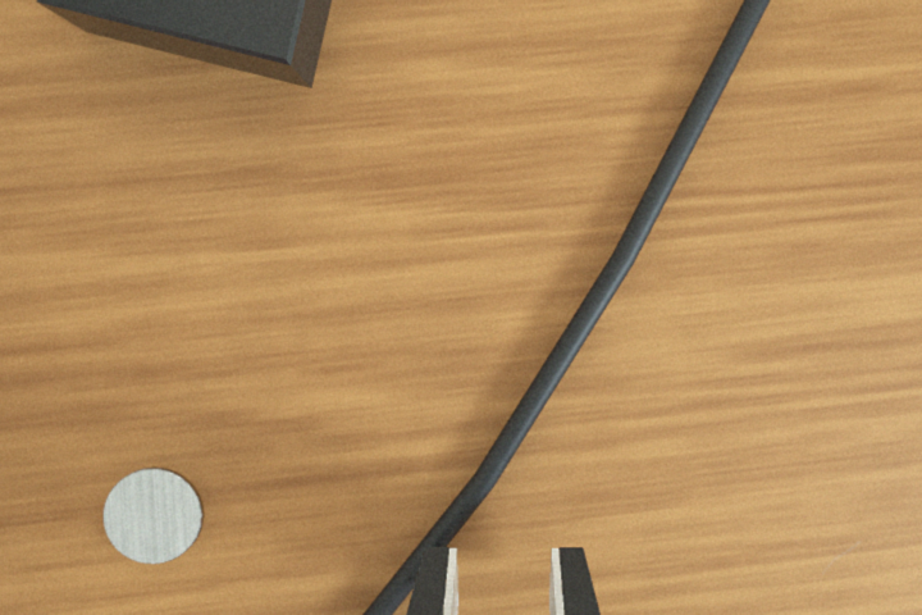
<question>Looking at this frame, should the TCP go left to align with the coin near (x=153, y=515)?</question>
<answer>Yes.</answer>
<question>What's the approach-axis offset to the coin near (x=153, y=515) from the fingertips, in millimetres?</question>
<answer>Close to 11 mm.</answer>
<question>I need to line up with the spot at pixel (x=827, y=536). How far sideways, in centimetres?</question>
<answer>From here, 7.5 cm right.</answer>
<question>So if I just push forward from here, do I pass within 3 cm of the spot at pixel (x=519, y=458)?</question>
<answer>Yes.</answer>
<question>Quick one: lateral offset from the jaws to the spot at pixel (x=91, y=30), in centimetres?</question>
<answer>Looks like 8.5 cm left.</answer>
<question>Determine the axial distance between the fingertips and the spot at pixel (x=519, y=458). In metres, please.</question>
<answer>The spot at pixel (x=519, y=458) is 0.020 m ahead.</answer>
